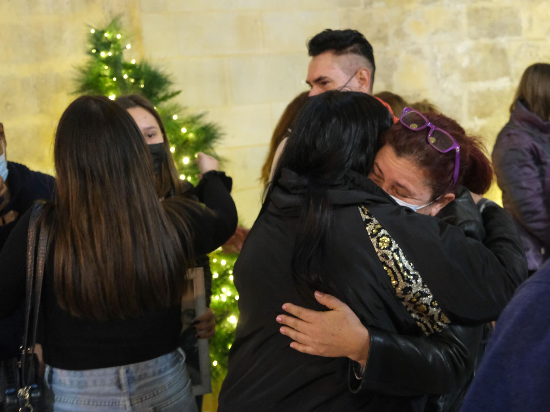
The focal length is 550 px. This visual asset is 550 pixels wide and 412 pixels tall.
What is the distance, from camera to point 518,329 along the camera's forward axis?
63 centimetres

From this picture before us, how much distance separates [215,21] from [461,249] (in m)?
3.16

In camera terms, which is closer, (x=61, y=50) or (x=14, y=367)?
(x=14, y=367)

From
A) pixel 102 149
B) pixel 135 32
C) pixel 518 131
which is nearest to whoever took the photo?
pixel 102 149

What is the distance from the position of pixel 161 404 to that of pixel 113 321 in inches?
11.8

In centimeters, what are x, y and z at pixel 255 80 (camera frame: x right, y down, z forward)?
(-15, -94, 415)

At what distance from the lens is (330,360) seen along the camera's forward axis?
1355mm

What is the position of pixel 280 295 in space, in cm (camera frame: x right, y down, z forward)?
(1, 22, 136)

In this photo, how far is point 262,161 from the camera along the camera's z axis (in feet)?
14.0

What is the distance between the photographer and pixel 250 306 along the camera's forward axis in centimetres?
143

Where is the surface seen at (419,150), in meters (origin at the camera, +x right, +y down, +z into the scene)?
(0.40, -0.15, 1.51)

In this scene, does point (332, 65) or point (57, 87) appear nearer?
point (332, 65)

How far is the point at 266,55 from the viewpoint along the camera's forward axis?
4.15 metres

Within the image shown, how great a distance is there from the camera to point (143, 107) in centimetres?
253

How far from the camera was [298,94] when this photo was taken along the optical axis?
4.28 m

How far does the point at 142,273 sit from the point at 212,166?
0.88m

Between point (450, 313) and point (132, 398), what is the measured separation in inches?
38.2

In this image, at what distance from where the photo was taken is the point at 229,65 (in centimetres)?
405

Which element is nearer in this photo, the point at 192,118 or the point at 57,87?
the point at 192,118

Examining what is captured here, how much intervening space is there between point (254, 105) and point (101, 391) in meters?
2.88

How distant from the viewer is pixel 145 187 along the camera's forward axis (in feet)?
5.43

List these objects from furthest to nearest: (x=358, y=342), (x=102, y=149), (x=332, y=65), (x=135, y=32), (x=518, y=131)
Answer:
1. (x=135, y=32)
2. (x=518, y=131)
3. (x=332, y=65)
4. (x=102, y=149)
5. (x=358, y=342)

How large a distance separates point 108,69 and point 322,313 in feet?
7.08
